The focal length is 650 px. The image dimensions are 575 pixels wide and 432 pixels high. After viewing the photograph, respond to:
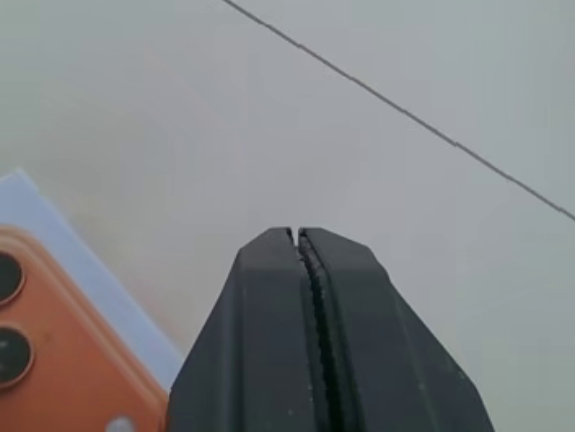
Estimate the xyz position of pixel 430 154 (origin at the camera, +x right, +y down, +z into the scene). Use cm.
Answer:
(5.5, -2.4, 25.3)

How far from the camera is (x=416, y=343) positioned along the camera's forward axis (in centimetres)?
7.1

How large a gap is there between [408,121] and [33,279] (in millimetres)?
160

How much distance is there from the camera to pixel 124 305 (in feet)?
0.61

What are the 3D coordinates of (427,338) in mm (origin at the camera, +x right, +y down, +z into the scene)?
(15, 13, 72)

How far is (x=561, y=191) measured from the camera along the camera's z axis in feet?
0.85

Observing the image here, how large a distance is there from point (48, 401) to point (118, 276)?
4.9cm

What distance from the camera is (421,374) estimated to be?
0.07 meters

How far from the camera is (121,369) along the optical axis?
0.15 m

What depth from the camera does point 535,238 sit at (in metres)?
0.24

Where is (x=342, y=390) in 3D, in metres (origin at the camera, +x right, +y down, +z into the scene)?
(0.005, 0.017, 0.065)

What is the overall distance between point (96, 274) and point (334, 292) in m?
0.13

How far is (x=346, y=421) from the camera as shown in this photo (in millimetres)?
62

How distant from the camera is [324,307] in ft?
0.24

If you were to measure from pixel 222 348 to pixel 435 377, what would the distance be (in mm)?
22

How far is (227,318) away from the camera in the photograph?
0.238 feet
